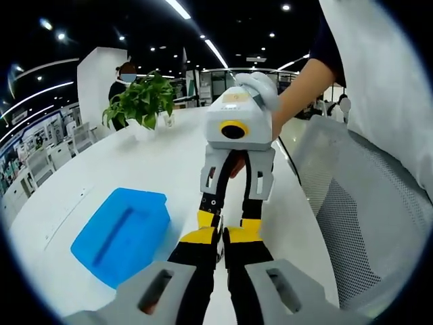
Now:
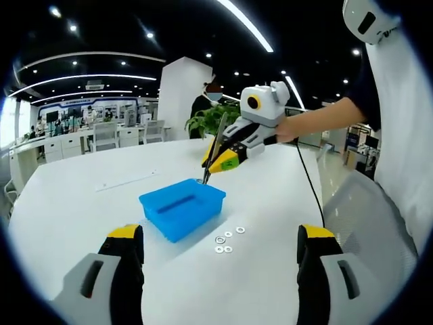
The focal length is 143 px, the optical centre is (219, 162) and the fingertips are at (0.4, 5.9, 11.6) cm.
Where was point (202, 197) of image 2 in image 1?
[141, 208]
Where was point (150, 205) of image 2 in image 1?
[86, 255]
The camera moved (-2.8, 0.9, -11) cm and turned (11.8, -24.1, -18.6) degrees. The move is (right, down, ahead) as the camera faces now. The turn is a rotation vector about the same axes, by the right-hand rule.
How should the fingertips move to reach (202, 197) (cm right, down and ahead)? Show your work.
In image 1: (141, 208)
Lens distortion: large, but it has little effect on this depth
With the camera's turn undone = (141, 208) rotated by (-11.8, 24.1, 18.6) degrees = (190, 217)
Disparity in y = 217 - 197 = 20 px
Pixels from centre = 217 - 162 = 55 px
Depth = (focal length * move down - pixels from centre * move ahead) / disparity = (143 * 0.9 - 55 * (-11)) / 20 = (128.7 - (-605)) / 20 = 733.7 / 20 = 36.7 cm
Right of the camera = (x - centre x) * depth / focal length = (202 - 219) * 36.7 / 143 = -4.4 cm
Down from the camera = (y - centre y) * depth / focal length = (197 - 162) * 36.7 / 143 = 9.0 cm
Offset = (right, down, depth) - fingertips = (-4.4, 9.0, 36.7) - (0.4, 5.9, 11.6) = (-4.8, 3.1, 25.1) cm
Would closing now pinch that exact spot? no
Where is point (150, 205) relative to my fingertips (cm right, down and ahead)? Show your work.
In image 1: (86, 255)
Lens distortion: too large to triangulate
Depth by eye ≈ 28.8 cm
Right of the camera ≈ -15.7 cm
Down from the camera ≈ 9.7 cm
Offset = (right, down, depth) - fingertips = (-15.7, 9.7, 28.8) - (0.4, 5.9, 11.6) = (-16.1, 3.8, 17.2) cm
Would closing now pinch that exact spot? no
